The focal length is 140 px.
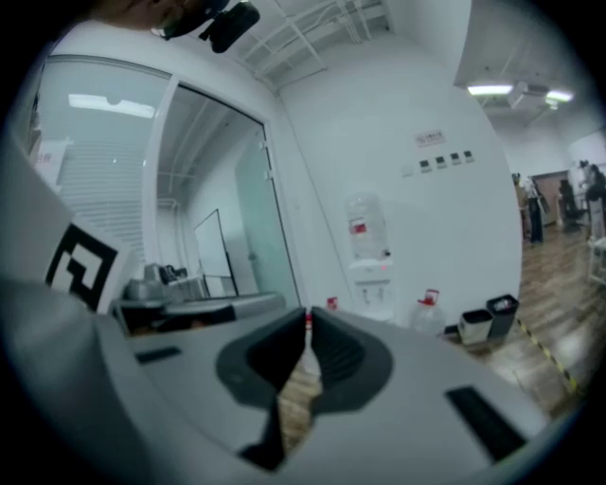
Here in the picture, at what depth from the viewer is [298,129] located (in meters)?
1.30

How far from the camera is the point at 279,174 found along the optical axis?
1216 mm

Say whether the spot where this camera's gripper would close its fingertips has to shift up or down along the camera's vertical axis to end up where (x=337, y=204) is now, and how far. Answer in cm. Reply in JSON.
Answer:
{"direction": "up", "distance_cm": 36.8}

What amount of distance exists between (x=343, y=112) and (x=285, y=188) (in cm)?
93.8

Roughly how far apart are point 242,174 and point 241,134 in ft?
2.63

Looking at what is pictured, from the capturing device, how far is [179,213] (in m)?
3.06

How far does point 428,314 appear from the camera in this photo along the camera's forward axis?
715mm

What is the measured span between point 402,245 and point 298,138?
141.9 centimetres

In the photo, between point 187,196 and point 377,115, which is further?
point 187,196

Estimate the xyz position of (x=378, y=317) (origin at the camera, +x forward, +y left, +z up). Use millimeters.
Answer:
(875, -517, -551)

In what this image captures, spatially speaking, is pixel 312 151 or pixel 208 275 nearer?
pixel 312 151

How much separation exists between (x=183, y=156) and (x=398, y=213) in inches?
152.01

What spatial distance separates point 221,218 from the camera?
2.21 meters

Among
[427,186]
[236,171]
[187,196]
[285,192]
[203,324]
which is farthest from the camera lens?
[187,196]

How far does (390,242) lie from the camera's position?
100.5 centimetres

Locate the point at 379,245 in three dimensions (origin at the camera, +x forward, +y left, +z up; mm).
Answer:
(853, -473, -34)

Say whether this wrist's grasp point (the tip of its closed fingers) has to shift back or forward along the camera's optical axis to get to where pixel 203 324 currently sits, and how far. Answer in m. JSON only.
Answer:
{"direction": "back", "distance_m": 0.041}

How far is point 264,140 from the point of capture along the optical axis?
118.0cm

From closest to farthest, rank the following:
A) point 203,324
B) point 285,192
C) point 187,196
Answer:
point 203,324 → point 285,192 → point 187,196

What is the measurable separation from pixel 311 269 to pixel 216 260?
1.34 m

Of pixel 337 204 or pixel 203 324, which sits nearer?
pixel 203 324

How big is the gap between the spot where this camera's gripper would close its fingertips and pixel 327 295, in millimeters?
1314

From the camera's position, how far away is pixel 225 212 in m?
2.12

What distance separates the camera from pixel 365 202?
0.85 m

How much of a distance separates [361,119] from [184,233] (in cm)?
435.2

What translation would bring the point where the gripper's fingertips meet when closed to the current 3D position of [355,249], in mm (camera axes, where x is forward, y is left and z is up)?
(886, -368, -13)

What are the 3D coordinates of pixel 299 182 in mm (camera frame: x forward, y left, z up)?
(1348, 59, 578)
